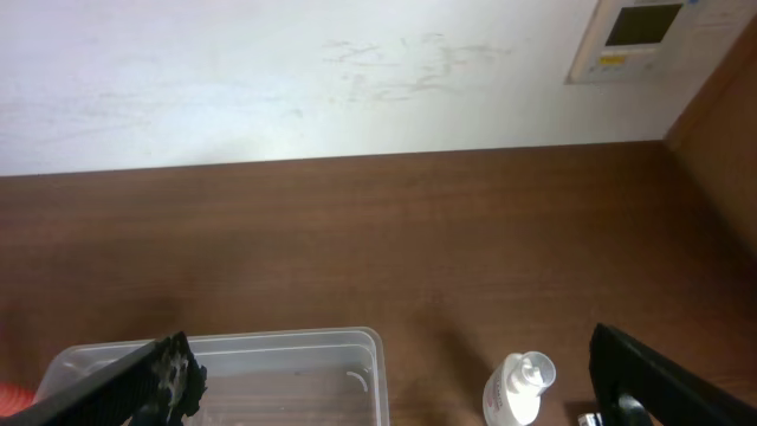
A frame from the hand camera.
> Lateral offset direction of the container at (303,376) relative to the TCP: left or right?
Left.
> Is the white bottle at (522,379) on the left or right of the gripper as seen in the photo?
Right.
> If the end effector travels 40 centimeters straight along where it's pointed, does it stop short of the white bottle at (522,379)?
No.
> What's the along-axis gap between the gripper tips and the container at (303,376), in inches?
10.0 inches.
